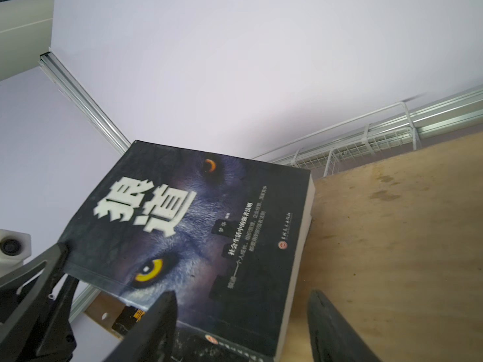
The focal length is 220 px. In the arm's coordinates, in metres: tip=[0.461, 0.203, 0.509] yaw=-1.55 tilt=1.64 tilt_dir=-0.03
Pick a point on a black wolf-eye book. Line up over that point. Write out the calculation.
Black wolf-eye book: pixel (190, 222)
Going straight down, the gripper lands: below the image
Offset right in the image ~ -0.041 m
Offset up in the image ~ 0.086 m
Image right, in the arm's axes = (cos(yaw), sin(yaw)) = (cos(-1.55), sin(-1.55)) = (0.021, -1.000)
Image up, in the arm's axes = (-sin(yaw), cos(yaw)) = (1.000, 0.021)
Move = offset right * image right + offset up * image up = -0.041 * (0.021, -1.000) + 0.086 * (1.000, 0.021) = (0.085, 0.043) m
Target = tip + move = (0.461, 0.203) + (0.085, 0.043) = (0.546, 0.246) m
Distance to move = sqrt(0.085**2 + 0.043**2) = 0.095 m
Lined up before the move (within 0.02 m)? 0.095 >= 0.02, so no
